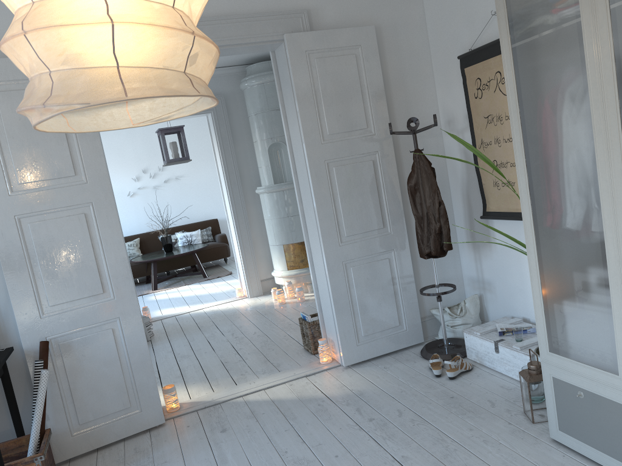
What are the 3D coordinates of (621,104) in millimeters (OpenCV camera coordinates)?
(2403, -1070, 4165)

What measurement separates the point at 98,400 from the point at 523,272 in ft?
9.27

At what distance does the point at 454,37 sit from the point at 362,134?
2.99 ft

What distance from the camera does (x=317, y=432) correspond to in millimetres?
3018

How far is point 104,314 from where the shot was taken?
3267mm

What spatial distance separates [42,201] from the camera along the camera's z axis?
309 centimetres

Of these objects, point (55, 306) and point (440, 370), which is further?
point (440, 370)

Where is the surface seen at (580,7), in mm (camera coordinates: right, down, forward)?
(950, -829, 1896)

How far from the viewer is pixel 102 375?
3.27m

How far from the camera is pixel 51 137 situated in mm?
3096

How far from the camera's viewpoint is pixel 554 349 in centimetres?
477

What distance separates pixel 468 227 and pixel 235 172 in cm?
338

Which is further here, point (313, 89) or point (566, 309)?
point (566, 309)

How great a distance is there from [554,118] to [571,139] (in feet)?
0.92

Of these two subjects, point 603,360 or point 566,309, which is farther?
point 566,309

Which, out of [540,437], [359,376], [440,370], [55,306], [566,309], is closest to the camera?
[540,437]

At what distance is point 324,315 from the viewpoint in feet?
13.4

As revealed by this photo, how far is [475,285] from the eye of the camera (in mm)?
4120

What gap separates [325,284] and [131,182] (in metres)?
7.14

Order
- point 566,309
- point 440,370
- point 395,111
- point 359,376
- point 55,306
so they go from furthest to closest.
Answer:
point 566,309 → point 395,111 → point 359,376 → point 440,370 → point 55,306

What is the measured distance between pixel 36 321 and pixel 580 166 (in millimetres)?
4037

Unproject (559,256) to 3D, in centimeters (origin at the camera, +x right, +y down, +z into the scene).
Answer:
(210, 12, 455)

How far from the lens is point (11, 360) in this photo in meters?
3.21
